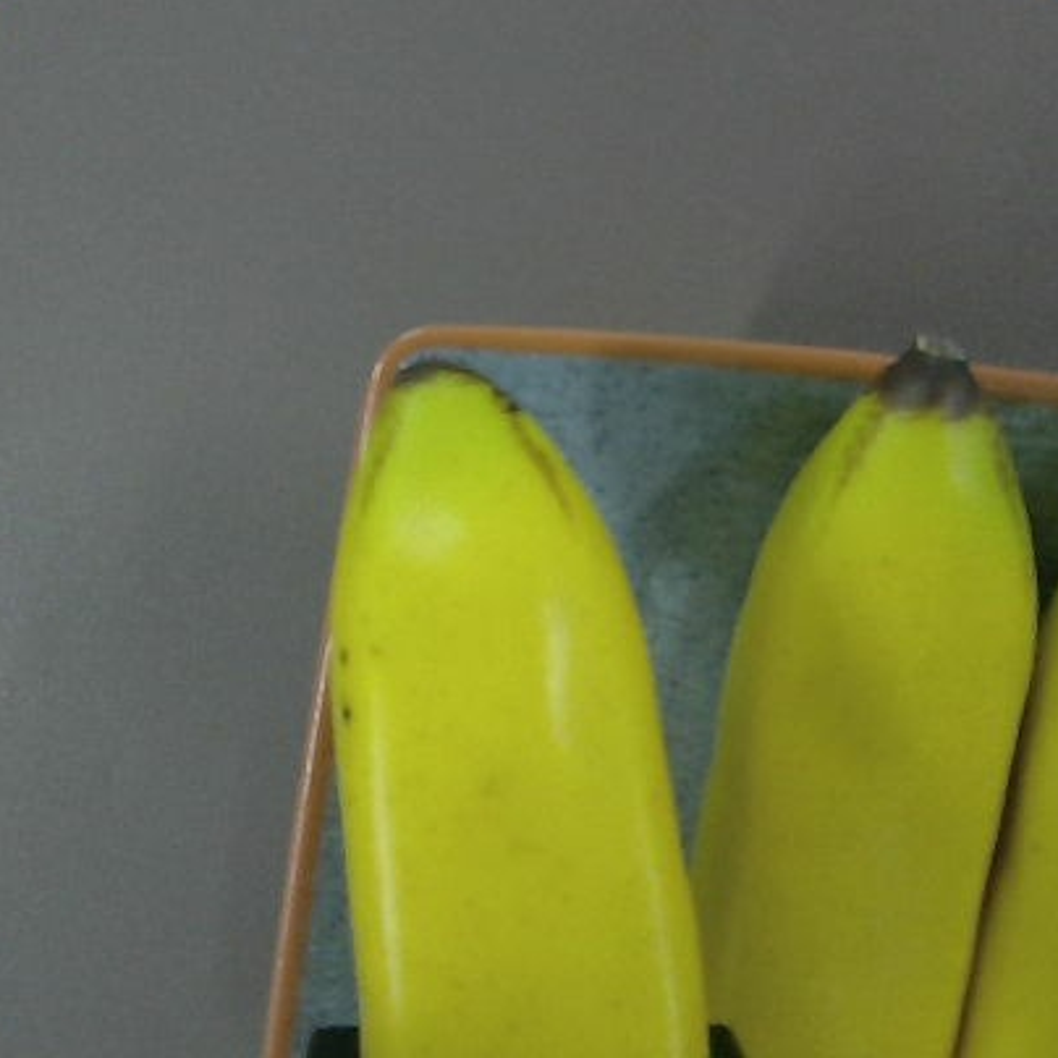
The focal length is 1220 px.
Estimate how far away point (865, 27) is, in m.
0.216
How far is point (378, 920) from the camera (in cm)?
12.3
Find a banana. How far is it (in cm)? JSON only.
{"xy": [517, 873], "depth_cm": 11.8}
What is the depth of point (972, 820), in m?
0.148
